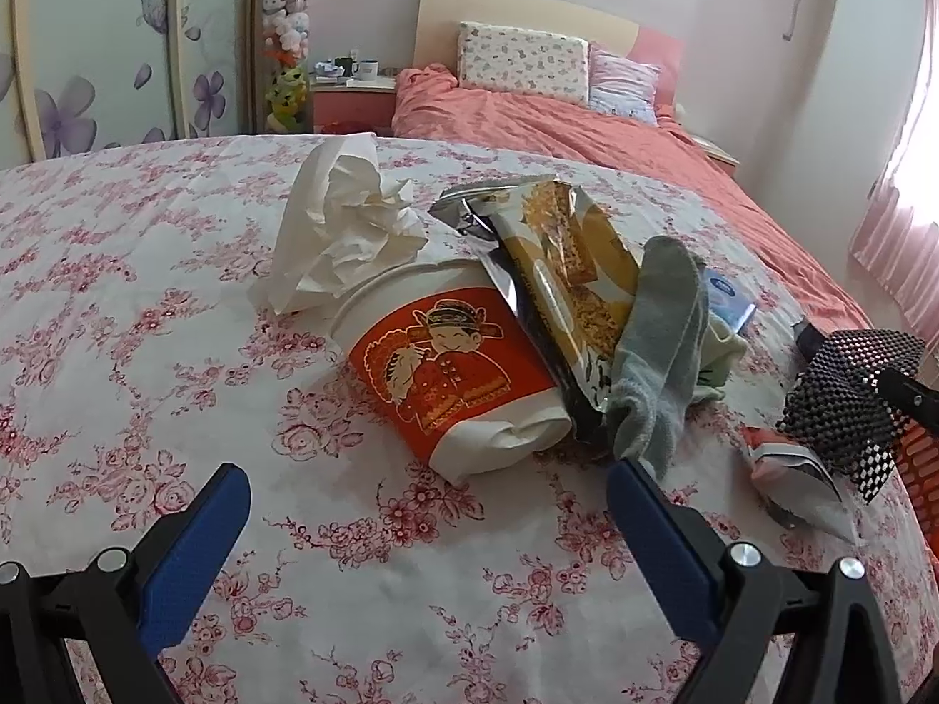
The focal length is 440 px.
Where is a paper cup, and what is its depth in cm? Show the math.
Location: (426, 335)
Opposite edges: (388, 271), (510, 464)
Apparent span = sqrt((510 - 388)**2 + (464 - 271)**2) = 228 px
Actual span ~ 9.1 cm
Depth = focal length * actual span / apparent span = 440 * 9.1 / 228 = 17.6 cm
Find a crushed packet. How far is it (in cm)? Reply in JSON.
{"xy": [549, 248], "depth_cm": 17.4}
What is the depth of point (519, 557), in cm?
14.3
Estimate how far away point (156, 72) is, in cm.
111.1
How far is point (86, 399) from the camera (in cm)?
16.2
